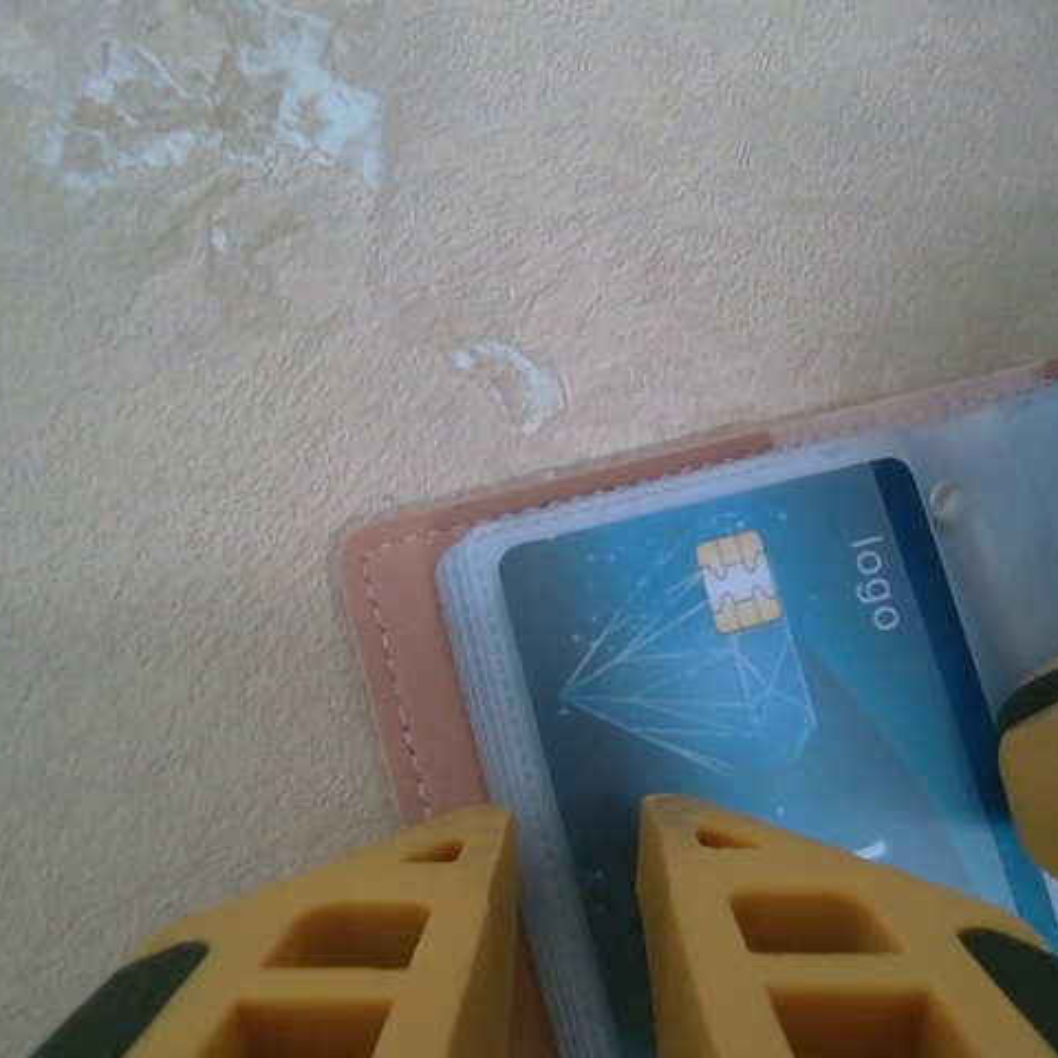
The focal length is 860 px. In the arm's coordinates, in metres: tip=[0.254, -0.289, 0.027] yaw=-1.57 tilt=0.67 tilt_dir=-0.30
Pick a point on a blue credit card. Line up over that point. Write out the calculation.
Blue credit card: pixel (754, 651)
Where the gripper would land: (569, 833)
Gap right in the image ≈ 0.022 m
Gap up in the image ≈ 0.020 m
Image right, in the arm's axes = (cos(yaw), sin(yaw)) = (cos(-1.57), sin(-1.57)) = (0.001, -1.000)
Image up, in the arm's axes = (-sin(yaw), cos(yaw)) = (1.000, 0.001)
Move = gap right × image right + gap up × image up = 0.022 × (0.001, -1.000) + 0.020 × (1.000, 0.001) = (0.020, -0.022) m
New position = tip + move = (0.254, -0.289) + (0.020, -0.022) = (0.274, -0.311) m
Distance to move = √(0.020² + (-0.022)²) = 0.030 m
Lined up before the move (within 0.02 m)? 0.030 ≥ 0.02, so no
